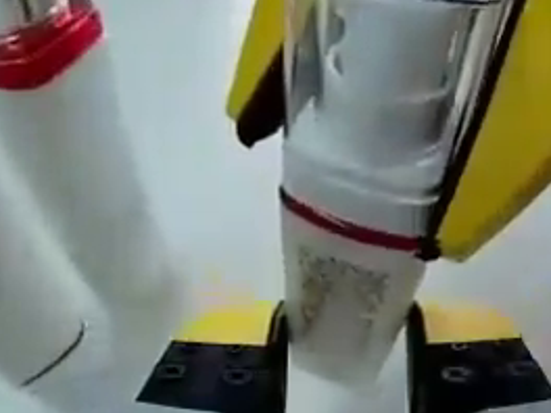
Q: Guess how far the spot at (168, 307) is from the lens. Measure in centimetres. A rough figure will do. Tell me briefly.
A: Measured from the camera, the spot at (168, 307) is 19 centimetres away.
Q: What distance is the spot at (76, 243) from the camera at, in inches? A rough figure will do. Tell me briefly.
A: The depth of the spot at (76, 243) is 6 inches.
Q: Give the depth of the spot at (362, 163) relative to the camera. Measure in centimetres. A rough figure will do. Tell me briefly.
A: From where the picture was taken, the spot at (362, 163) is about 6 centimetres away.
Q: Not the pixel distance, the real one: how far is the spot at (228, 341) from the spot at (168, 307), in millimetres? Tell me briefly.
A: The spot at (228, 341) and the spot at (168, 307) sit about 104 millimetres from each other.
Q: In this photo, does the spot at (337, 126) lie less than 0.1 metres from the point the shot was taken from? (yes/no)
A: yes
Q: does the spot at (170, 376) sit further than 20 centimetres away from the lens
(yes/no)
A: no
